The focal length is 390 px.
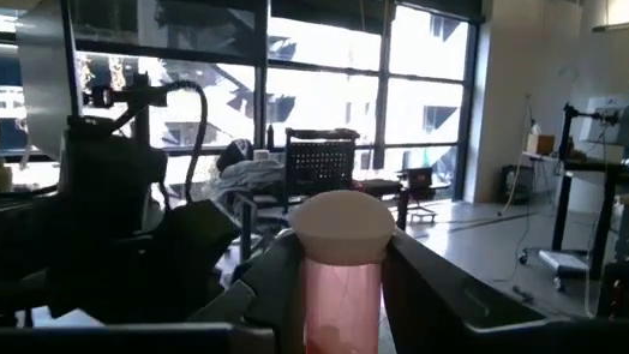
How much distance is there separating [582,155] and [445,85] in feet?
7.34

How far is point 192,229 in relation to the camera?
271mm

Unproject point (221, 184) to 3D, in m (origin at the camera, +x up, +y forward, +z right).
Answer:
(-0.049, 2.637, -0.631)

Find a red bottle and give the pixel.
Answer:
(340,298)

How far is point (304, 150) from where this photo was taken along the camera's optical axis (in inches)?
87.61

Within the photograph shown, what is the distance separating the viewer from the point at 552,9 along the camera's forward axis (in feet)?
16.52

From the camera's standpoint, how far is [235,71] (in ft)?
12.11

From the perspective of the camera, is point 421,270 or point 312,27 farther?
point 312,27

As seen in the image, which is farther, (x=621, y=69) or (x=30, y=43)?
(x=621, y=69)

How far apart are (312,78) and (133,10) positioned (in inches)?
69.16

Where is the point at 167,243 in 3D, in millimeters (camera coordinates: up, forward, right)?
(-47, 274, -104)

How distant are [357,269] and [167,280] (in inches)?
8.31

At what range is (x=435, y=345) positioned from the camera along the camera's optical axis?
0.230 ft

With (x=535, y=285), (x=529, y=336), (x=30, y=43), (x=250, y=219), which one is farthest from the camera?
(x=535, y=285)

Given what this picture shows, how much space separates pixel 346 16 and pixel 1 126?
3.27 m

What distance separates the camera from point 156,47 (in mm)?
3358

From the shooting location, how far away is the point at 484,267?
10.694ft

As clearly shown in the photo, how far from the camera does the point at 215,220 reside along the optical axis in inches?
10.91
